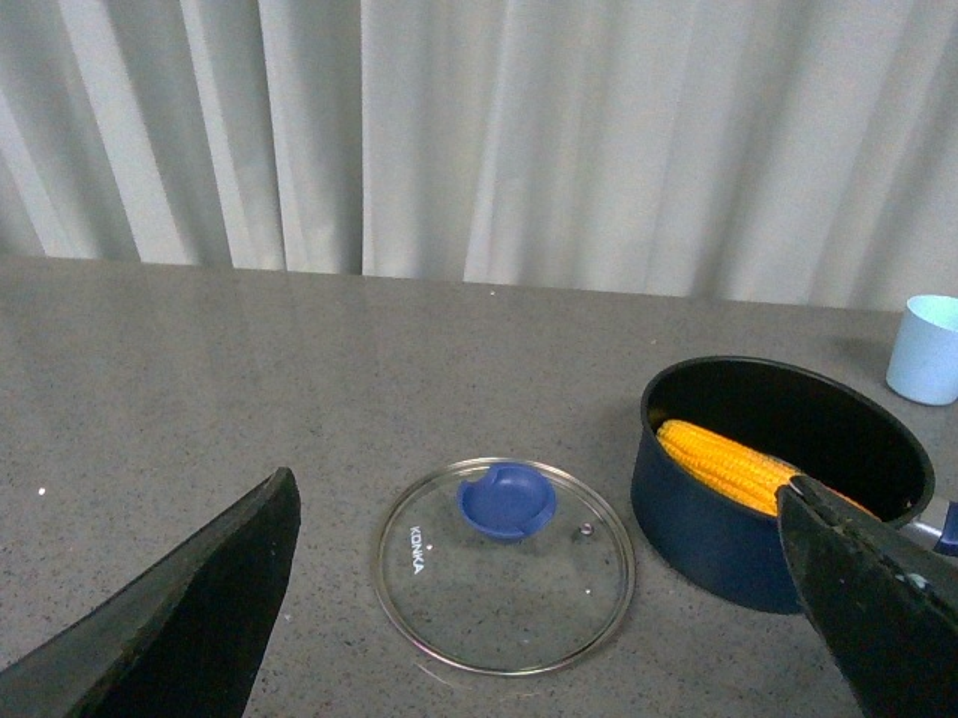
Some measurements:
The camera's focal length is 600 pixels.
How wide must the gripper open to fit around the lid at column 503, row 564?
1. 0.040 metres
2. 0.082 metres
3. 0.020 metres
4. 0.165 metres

4

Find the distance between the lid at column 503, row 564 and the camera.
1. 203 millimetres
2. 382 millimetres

2

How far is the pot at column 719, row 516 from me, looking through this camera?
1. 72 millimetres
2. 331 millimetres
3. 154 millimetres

2

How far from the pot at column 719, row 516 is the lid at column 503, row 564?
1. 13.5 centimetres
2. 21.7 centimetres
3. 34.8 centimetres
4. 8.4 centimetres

1

